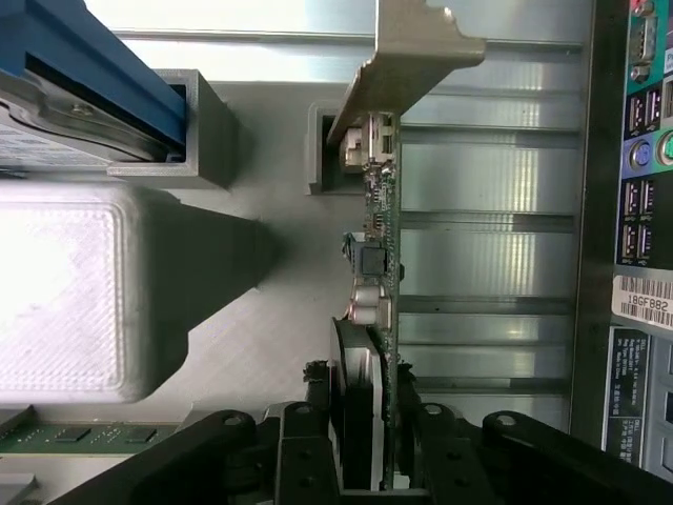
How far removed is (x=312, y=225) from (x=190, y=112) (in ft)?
0.23

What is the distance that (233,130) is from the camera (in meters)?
0.19

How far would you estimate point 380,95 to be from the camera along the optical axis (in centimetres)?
9.2

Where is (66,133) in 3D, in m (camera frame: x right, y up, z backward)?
(-0.069, 0.032, -0.106)

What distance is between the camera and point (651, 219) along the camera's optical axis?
6.29 inches

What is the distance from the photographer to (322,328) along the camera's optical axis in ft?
0.63

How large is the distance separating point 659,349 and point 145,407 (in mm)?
234

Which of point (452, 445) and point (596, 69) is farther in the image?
point (596, 69)

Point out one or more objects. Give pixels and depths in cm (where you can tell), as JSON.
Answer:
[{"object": "green memory stick", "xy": [96, 432], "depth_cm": 18.2}, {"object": "grey holder", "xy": [210, 133], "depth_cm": 15.9}, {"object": "ribbed metal table", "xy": [484, 241], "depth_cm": 19.4}, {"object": "gpu", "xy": [380, 225]}]

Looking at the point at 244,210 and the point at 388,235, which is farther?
the point at 244,210

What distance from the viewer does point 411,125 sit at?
0.19 metres

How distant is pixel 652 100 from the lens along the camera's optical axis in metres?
0.16

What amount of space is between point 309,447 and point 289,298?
108 mm

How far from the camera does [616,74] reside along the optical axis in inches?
6.81

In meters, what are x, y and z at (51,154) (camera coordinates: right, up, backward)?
(-0.094, 0.034, -0.135)

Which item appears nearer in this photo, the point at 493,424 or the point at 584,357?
the point at 493,424

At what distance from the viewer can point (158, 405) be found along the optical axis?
0.19m

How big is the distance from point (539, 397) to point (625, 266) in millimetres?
72
